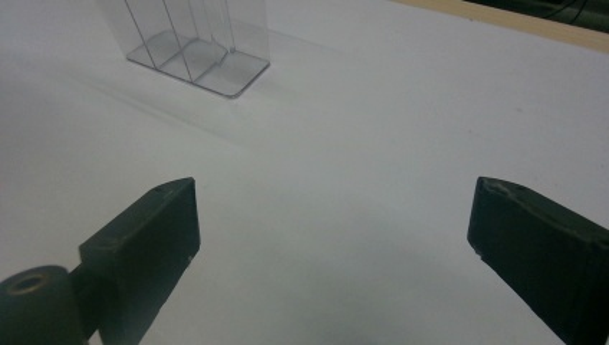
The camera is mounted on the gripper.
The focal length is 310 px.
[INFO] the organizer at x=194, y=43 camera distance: 22.6 cm
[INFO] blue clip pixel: not found
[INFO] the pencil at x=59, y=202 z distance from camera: not in this picture
